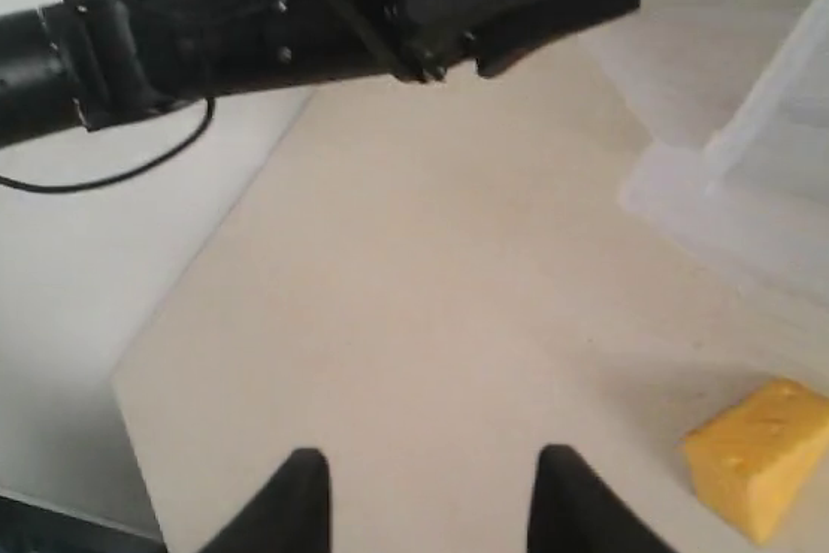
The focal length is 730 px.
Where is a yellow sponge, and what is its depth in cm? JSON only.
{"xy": [764, 452], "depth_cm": 30.1}
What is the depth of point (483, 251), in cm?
53.9
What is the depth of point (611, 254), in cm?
45.5
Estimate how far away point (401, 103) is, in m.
0.744
